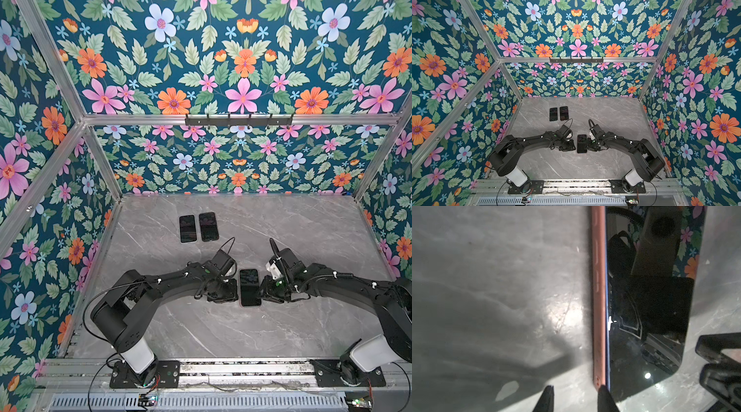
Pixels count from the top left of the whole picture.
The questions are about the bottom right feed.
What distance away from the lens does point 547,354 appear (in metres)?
0.096

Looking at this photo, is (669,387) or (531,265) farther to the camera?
(669,387)

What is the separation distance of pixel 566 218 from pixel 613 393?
113 millimetres

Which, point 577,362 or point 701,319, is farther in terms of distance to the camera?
point 701,319

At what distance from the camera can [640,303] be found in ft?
0.331

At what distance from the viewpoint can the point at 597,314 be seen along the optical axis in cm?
9.7

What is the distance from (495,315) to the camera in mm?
75

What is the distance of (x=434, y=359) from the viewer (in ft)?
0.229

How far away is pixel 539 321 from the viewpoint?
0.283 feet

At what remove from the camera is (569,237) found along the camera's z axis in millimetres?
77

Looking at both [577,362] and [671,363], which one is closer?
[577,362]

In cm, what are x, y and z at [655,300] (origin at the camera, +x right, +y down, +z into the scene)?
(4.9, -0.5, 10.2)

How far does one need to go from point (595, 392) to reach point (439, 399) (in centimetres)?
9.5

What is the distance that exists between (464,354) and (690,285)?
130mm

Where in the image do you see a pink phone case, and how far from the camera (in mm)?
[598, 279], 89 mm

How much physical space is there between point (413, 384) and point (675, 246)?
14.2 cm

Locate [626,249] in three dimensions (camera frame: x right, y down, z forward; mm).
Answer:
(27, -30, 88)

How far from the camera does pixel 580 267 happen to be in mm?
86
